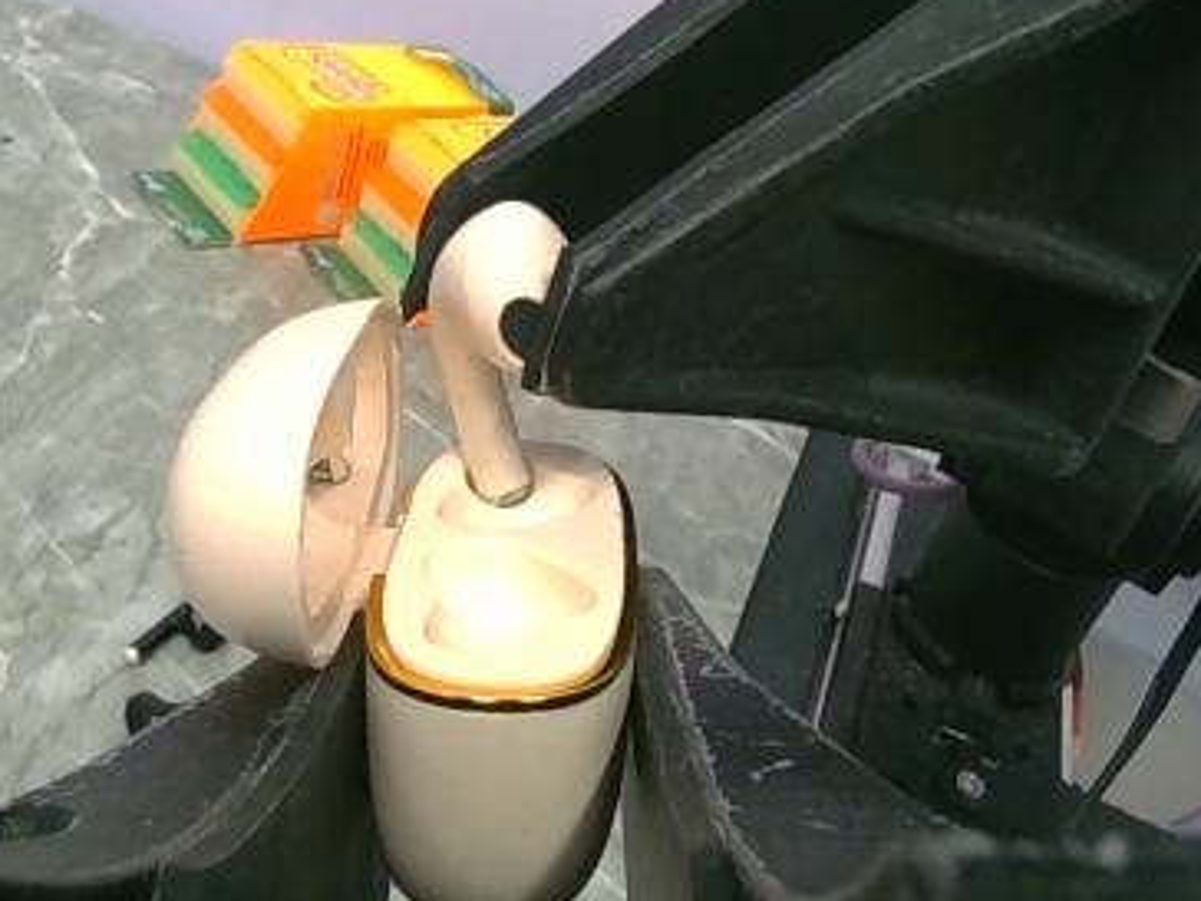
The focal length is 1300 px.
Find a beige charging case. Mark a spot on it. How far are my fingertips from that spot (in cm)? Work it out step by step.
Where the fingertips would meet: at (518, 594), depth ~ 14.9 cm
Beige charging case: at (496, 605), depth ~ 11.2 cm
Ahead = object depth - fingertip depth = 11.2 - 14.9 = -3.7 cm
Right of the fingertips ~ 0.0 cm
Down from the fingertips ~ -0.3 cm
Distance = sqrt(ahead**2 + right**2 + down**2) = sqrt((-3.7)**2 + 0.0**2 + (-0.3)**2) = 3.7 cm
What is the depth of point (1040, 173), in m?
0.145
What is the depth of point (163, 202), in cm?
59.7
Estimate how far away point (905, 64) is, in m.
0.128
